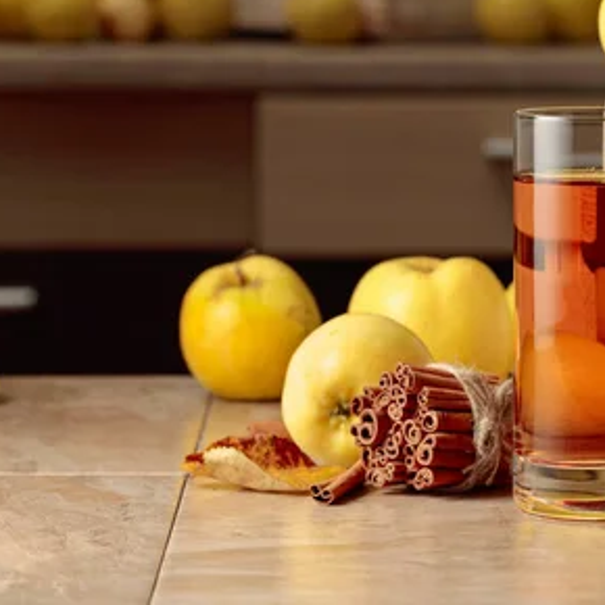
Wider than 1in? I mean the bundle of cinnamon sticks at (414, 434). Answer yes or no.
yes
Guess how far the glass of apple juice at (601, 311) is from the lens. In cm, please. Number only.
105.8
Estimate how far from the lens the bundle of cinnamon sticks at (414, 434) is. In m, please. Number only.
1.099
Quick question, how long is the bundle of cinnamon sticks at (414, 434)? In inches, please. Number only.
3.1
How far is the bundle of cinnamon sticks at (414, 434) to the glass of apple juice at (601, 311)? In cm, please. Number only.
9.4
